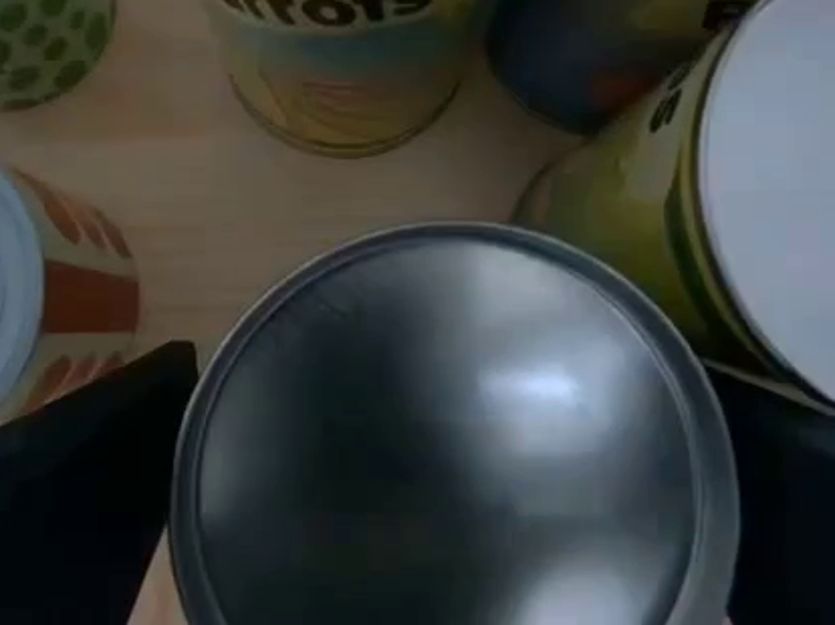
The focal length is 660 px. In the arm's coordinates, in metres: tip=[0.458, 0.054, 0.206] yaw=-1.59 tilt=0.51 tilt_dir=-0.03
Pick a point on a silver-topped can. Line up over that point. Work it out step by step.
Silver-topped can: at (450, 444)
Where the gripper would land: (431, 382)
Gap right in the picture ~ -0.001 m
Gap up in the picture ~ -0.008 m
Picture right, in the arm's axes = (cos(yaw), sin(yaw)) = (cos(-1.59), sin(-1.59)) = (-0.019, -1.000)
Picture up, in the arm's axes = (-sin(yaw), cos(yaw)) = (1.000, -0.019)
Move = gap right * picture right + gap up * picture up = -0.001 * (-0.019, -1.000) + (-0.008) * (1.000, -0.019) = (-0.008, 0.001) m
Goal = tip + move = (0.458, 0.054) + (-0.008, 0.001) = (0.450, 0.055) m
Length of the move = sqrt((-0.008)**2 + 0.001**2) = 0.008 m
Lined up before moving (within 0.02 m)? 0.008 < 0.02, so yes
